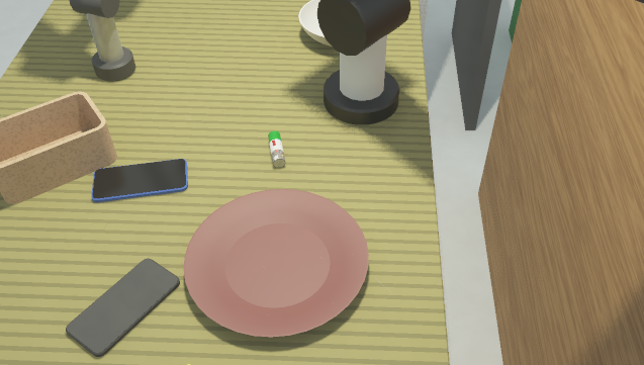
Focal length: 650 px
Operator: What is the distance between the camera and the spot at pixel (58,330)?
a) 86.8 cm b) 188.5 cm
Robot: a) 86.8 cm
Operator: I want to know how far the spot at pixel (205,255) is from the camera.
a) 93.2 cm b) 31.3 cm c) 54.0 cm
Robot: a) 93.2 cm
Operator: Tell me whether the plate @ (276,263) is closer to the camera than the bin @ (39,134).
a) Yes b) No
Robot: a) Yes
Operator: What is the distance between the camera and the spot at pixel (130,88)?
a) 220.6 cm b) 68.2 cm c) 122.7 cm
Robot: c) 122.7 cm
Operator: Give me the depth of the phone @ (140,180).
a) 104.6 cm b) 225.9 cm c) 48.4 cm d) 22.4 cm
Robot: a) 104.6 cm
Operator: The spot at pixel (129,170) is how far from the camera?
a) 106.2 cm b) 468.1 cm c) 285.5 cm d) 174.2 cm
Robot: a) 106.2 cm
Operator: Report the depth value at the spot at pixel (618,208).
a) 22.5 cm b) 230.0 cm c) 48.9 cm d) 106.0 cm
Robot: d) 106.0 cm
